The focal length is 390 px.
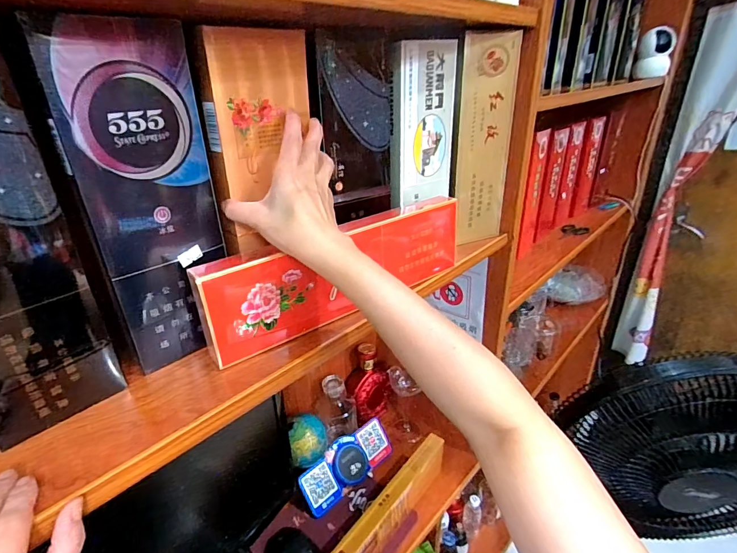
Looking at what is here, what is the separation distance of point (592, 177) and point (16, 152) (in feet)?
4.00

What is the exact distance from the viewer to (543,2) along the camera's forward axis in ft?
1.66

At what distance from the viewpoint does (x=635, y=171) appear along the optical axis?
3.975 feet

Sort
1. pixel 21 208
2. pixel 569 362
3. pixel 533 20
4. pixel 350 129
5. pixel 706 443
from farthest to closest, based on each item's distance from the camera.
1. pixel 569 362
2. pixel 706 443
3. pixel 533 20
4. pixel 350 129
5. pixel 21 208

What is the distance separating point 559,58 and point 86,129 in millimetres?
859

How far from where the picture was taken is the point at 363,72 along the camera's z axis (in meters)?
0.43

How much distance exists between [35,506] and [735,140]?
1.74 m

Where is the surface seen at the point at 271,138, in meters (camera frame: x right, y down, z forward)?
(-0.095, -0.133, 0.374)

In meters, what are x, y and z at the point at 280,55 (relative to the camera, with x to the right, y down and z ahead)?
(-0.083, -0.205, 0.361)

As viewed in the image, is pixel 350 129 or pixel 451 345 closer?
pixel 451 345

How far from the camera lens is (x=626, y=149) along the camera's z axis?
114.5 centimetres

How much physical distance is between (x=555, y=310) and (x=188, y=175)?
1234 mm

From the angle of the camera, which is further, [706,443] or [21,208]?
[706,443]

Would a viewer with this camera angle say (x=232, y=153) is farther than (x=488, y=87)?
No

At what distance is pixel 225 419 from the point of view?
1.026ft

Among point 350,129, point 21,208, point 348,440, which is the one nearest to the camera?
point 21,208

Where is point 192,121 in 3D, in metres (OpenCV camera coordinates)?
(-0.148, -0.129, 0.318)

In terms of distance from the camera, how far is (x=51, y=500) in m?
0.24

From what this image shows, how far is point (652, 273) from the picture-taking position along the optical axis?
142.0 cm

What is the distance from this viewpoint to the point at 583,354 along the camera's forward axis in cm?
140.4

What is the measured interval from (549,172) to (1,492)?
997 millimetres

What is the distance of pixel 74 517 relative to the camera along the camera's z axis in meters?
0.23

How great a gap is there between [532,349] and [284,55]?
0.93m
